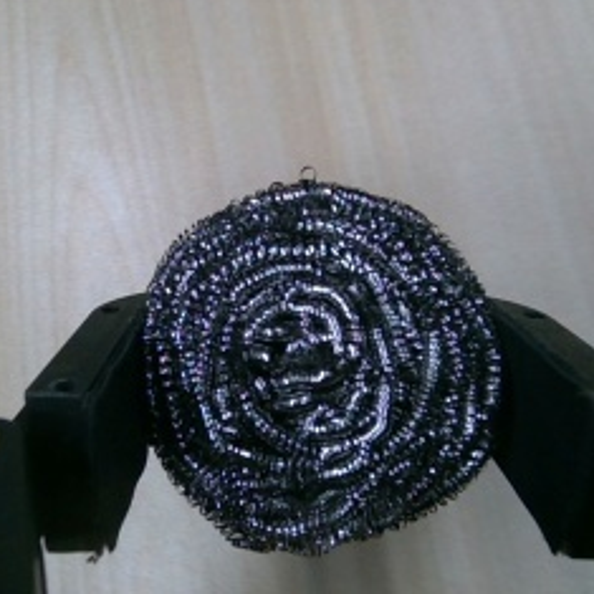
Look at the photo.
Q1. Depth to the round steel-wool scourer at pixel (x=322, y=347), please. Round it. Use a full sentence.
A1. The distance from the camera to the round steel-wool scourer at pixel (x=322, y=347) is 3 in.

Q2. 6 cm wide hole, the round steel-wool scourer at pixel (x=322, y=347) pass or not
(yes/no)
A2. Yes.

